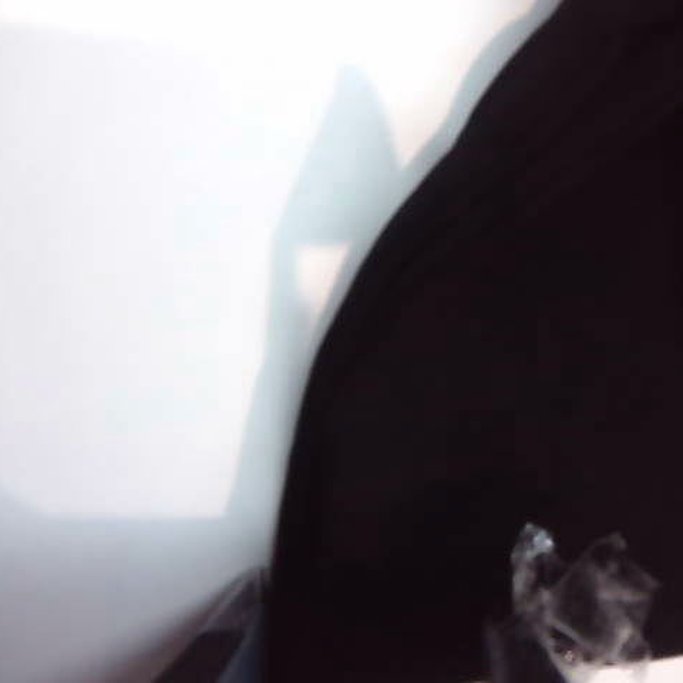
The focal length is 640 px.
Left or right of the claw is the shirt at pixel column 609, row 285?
Right.
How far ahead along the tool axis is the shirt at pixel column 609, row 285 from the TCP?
Roughly 0.05 metres.
